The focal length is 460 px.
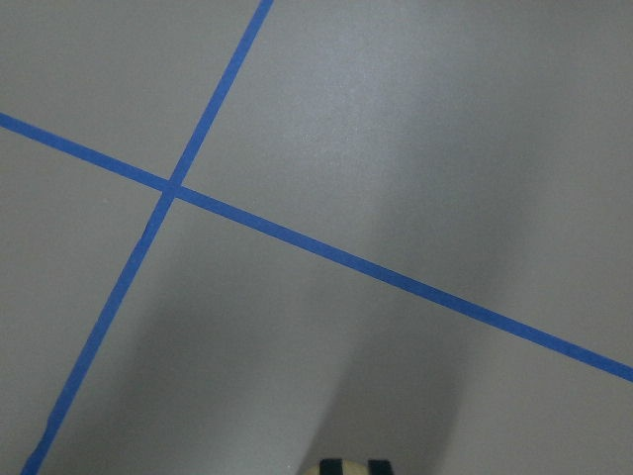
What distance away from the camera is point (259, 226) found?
34.7 cm

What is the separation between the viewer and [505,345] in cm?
33.6

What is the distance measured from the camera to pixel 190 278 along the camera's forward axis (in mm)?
336

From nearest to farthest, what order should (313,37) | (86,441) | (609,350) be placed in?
(86,441) < (609,350) < (313,37)

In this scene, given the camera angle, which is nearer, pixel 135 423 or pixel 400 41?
pixel 135 423

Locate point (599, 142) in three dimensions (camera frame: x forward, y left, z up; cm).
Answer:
(37.5, -23.2, 7.7)

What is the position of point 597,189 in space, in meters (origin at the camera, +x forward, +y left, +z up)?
(0.366, -0.225, 0.037)

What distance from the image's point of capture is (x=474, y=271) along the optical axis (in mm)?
347

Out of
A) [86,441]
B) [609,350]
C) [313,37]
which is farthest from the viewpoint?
[313,37]

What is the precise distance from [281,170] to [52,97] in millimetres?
190

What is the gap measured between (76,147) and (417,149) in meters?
0.27

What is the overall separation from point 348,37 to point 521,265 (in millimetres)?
233

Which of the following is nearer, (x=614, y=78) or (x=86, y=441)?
(x=86, y=441)

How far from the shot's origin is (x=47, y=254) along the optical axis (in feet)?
1.10

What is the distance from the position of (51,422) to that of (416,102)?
35.9 centimetres

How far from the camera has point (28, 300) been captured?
12.85 inches

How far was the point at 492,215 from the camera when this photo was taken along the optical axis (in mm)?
357

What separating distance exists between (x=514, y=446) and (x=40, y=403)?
0.33m

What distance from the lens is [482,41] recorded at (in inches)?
15.40

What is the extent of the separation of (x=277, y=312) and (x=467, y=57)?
10.40 inches

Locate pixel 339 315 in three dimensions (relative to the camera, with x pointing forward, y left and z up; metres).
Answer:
(0.335, -0.016, -0.058)

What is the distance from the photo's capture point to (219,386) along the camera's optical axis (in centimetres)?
32.0
